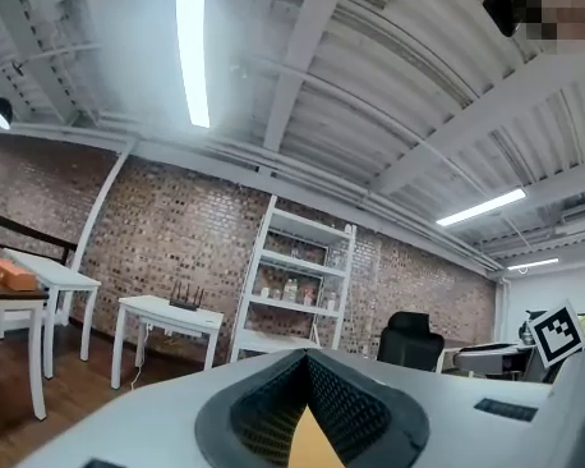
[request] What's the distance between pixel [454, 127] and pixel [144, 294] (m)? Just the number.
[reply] 3.66
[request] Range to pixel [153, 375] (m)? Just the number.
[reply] 1.36
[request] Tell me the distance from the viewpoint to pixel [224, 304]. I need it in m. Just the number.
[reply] 2.10
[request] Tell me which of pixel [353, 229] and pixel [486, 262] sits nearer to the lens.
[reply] pixel [353, 229]
